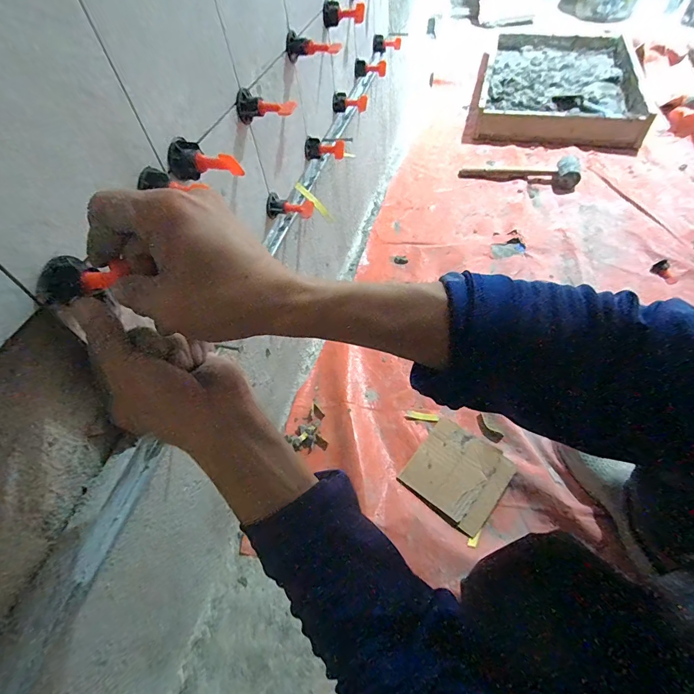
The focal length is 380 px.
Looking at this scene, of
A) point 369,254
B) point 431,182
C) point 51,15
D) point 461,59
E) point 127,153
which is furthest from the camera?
point 461,59

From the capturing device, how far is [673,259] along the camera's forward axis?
92.1 cm

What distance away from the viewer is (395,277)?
0.98 meters

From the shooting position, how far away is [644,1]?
181.1cm

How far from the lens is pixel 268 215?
1.647 ft

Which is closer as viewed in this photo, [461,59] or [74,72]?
[74,72]

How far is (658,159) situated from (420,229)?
806 mm

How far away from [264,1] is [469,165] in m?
0.98

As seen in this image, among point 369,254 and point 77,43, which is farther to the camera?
point 369,254

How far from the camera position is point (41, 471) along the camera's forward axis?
0.927ft

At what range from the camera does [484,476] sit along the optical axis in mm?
640

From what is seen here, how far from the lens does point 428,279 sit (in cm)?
96.6

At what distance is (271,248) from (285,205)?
0.08m

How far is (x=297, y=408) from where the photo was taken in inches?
29.83

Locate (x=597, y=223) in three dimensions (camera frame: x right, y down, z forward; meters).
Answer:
(0.687, -0.339, 1.041)

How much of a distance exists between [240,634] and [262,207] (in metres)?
0.61

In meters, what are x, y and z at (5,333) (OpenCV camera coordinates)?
(-0.199, -0.008, 0.222)

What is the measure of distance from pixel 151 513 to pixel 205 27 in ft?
1.57

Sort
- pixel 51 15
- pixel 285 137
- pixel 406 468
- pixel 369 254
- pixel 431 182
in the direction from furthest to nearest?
pixel 431 182 → pixel 369 254 → pixel 406 468 → pixel 285 137 → pixel 51 15

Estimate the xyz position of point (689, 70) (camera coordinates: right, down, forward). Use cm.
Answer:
(135.2, -109.2, 149.5)

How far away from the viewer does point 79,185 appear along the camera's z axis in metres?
0.25

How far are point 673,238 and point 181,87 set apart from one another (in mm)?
1175

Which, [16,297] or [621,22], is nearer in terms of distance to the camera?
[16,297]
